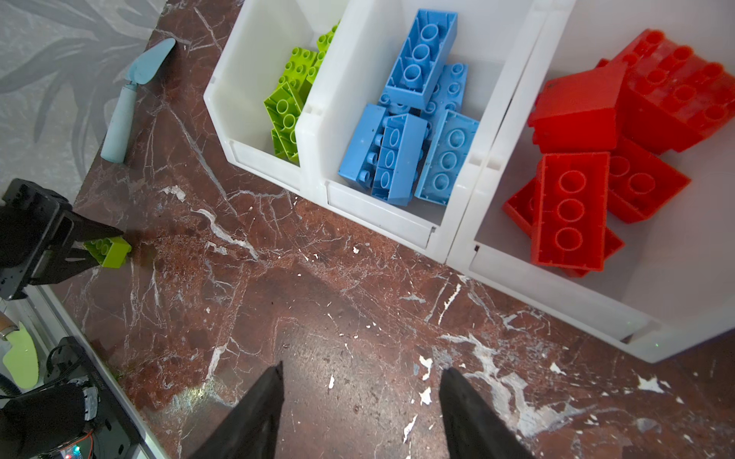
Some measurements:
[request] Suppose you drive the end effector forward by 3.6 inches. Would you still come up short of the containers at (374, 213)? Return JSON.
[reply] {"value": true}
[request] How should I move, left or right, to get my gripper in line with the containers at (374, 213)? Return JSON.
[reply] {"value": "right"}
